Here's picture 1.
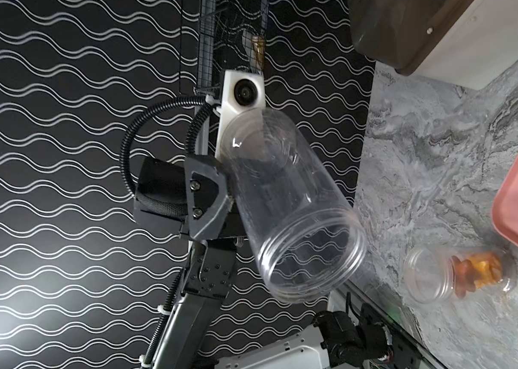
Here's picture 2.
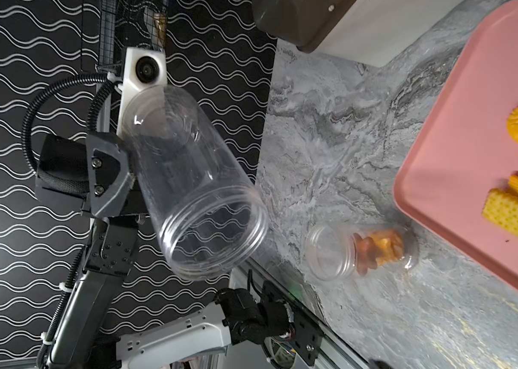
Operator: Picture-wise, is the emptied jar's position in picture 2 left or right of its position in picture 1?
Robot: left
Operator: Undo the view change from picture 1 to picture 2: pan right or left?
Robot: left
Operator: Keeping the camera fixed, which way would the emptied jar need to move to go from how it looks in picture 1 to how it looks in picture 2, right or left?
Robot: left
